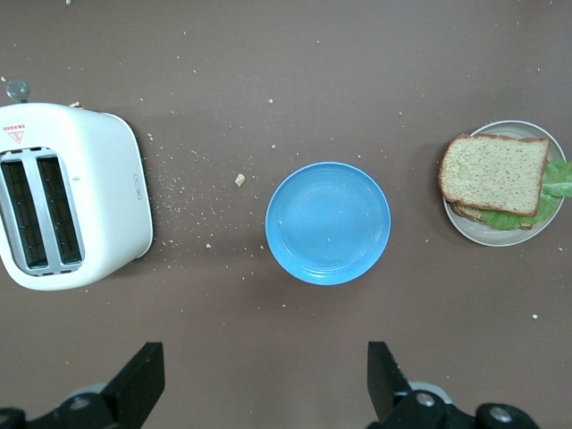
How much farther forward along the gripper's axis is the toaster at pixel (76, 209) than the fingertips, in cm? About 23.6 cm
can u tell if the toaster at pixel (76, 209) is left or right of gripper Left
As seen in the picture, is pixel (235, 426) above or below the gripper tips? Below
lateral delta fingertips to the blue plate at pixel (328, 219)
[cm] Right: 7.3 cm
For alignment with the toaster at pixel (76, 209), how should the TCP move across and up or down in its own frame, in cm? Left: 23.5 cm; up: 5.2 cm
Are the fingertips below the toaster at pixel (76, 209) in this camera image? Yes
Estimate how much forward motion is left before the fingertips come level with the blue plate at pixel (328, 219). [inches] About 15.8 in
